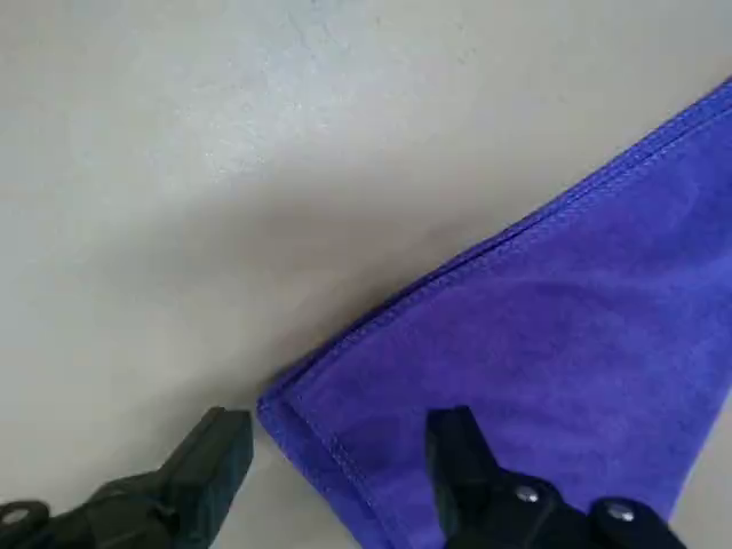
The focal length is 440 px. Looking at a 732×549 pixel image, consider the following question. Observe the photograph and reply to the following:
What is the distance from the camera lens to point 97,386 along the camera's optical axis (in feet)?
0.55

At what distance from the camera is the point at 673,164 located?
0.17 metres

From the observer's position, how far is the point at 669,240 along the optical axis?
0.595ft

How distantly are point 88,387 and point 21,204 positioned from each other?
0.230 feet

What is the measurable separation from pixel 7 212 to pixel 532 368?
0.675 feet

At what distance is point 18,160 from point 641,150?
0.744 feet

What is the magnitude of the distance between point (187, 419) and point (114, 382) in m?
0.03

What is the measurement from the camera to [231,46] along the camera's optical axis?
0.15 metres

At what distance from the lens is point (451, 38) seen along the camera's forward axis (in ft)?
0.51

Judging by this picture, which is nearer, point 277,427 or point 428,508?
point 277,427

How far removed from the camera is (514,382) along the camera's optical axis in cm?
18.7

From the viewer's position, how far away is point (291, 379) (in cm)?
17.4

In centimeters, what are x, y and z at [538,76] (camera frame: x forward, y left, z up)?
(16.3, -6.3, 7.6)

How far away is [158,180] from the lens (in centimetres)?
15.4

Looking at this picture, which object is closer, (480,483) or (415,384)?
(480,483)

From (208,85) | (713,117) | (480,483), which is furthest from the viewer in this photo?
(713,117)

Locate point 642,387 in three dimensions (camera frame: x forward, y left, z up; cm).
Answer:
(19.6, -12.2, -4.8)

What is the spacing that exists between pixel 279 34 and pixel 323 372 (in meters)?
0.12

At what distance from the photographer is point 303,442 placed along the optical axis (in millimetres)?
178

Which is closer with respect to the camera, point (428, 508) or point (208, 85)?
point (208, 85)

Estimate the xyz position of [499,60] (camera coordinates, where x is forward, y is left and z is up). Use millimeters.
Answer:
(160, -47, 80)

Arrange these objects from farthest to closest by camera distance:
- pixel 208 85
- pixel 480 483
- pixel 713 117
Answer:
pixel 713 117, pixel 208 85, pixel 480 483

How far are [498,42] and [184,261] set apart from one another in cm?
13.9
